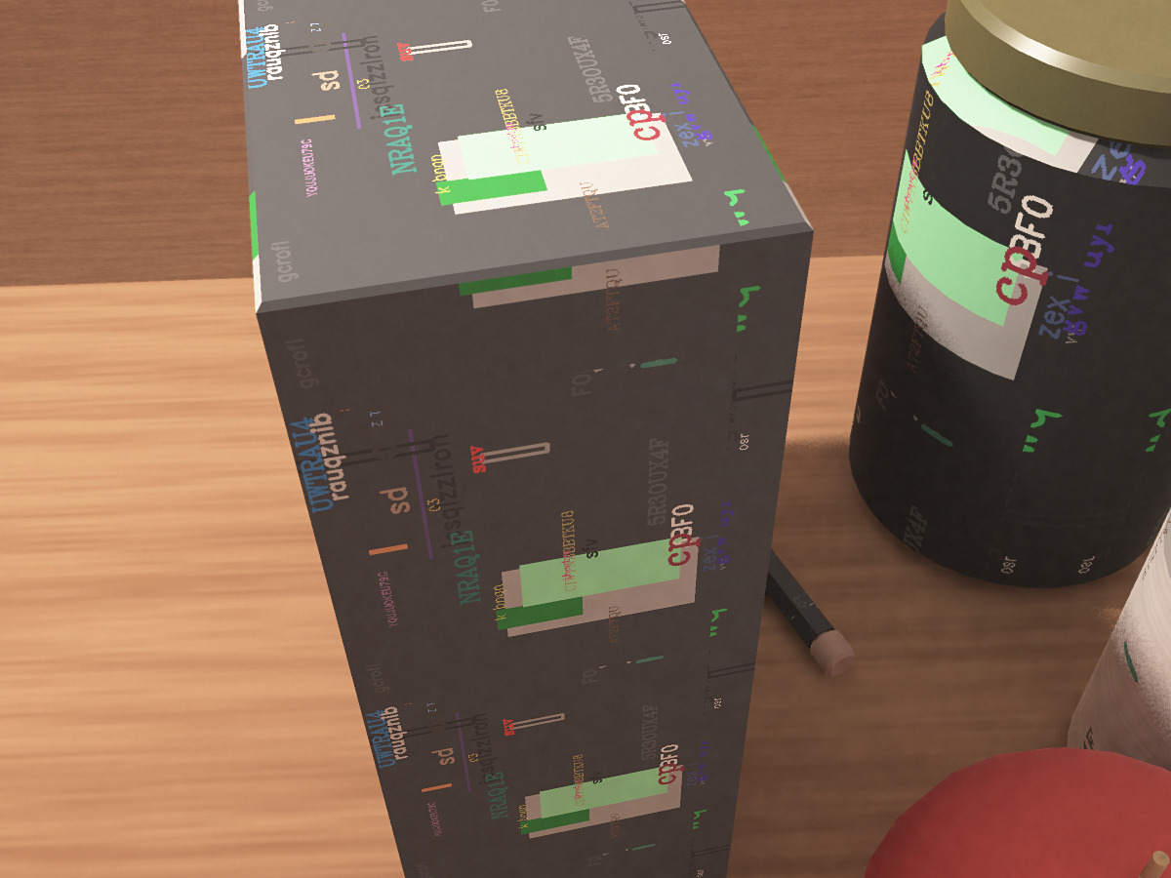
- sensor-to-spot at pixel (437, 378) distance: 5.8 inches
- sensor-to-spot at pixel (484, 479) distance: 6.4 inches
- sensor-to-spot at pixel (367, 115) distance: 6.4 inches
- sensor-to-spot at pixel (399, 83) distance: 6.6 inches
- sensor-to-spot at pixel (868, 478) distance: 13.9 inches
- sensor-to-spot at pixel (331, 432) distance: 5.9 inches
